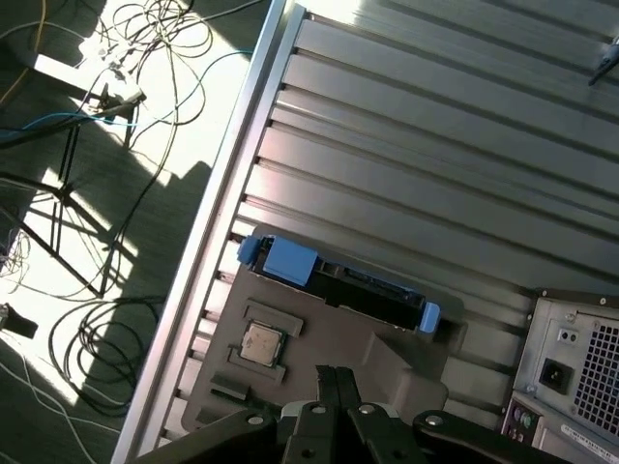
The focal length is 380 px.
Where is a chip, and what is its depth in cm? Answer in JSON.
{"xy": [259, 342], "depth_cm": 35.0}
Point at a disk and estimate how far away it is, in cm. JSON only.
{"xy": [338, 286], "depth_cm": 22.0}
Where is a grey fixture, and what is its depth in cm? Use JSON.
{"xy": [338, 338], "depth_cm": 36.4}
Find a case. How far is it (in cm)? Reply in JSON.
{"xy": [571, 378], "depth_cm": 31.7}
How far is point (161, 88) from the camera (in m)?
1.226
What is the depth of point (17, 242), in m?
1.195
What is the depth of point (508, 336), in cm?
37.5
